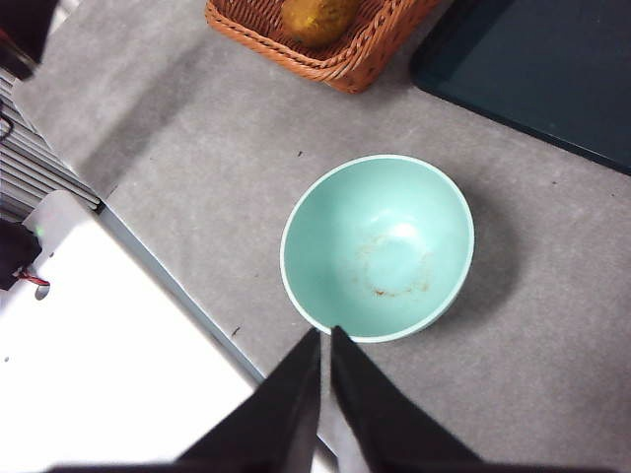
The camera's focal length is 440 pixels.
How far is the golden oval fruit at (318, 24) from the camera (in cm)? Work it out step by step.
Actual span ≈ 6.0 cm
Edges: (282, 24), (350, 24)
Apparent span = 350 - 282 = 68 px
Depth = focal length · actual span / apparent span = 440 · 6.0 / 68 = 38.8 cm
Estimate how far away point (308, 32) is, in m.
0.381
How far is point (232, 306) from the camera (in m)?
0.351
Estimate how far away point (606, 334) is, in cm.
25.1
